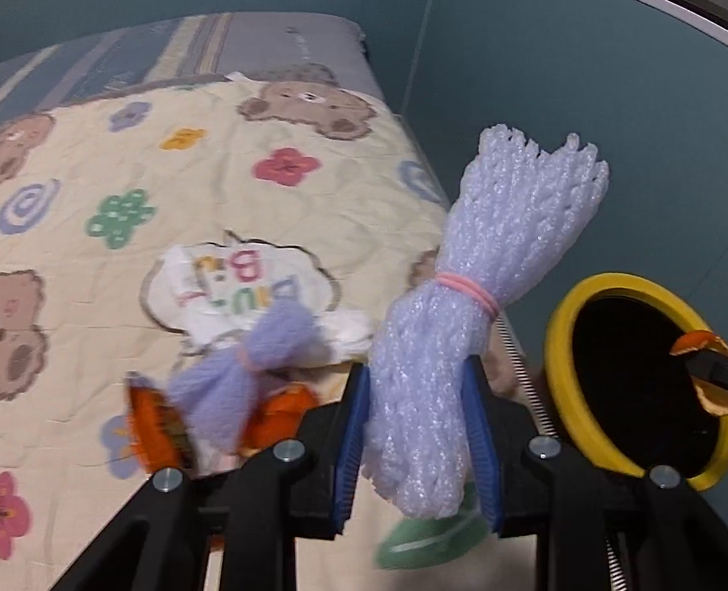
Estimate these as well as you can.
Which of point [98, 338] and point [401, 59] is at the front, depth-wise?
That would be point [98, 338].
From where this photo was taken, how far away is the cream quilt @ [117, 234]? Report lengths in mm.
Roughly 408 millimetres from the viewpoint.
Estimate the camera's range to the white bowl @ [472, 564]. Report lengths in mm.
I can't find the white bowl in this picture.
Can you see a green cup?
No.
